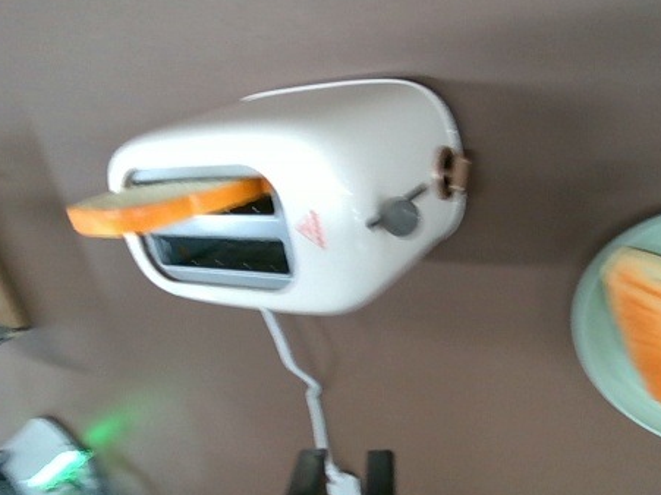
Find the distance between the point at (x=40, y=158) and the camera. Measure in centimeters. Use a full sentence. Along the camera's viewing axis, the point at (x=40, y=158) is 77.1 cm out.
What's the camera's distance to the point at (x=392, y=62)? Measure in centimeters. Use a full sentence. The depth of the point at (x=392, y=62) is 44.3 cm.
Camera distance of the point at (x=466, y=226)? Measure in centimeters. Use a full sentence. The camera sees the point at (x=466, y=226) at a depth of 46.3 cm.
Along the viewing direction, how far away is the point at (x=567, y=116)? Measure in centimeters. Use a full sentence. The image puts the point at (x=567, y=116) at a depth of 38.4 cm.
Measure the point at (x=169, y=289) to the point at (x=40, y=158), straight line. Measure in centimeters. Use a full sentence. From the point at (x=169, y=289) to the point at (x=40, y=158) it is 43.3 cm.
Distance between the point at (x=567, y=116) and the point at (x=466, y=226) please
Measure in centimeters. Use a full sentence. The real-world distance between the point at (x=567, y=116) and the point at (x=466, y=226) is approximately 12.0 cm.
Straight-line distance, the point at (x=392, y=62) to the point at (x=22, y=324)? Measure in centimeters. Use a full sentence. As the crow flies, the point at (x=392, y=62) to the point at (x=22, y=324) is 84.0 cm.
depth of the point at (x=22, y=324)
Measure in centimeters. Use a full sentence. The z-distance from the camera to the point at (x=22, y=324) is 99.7 cm.
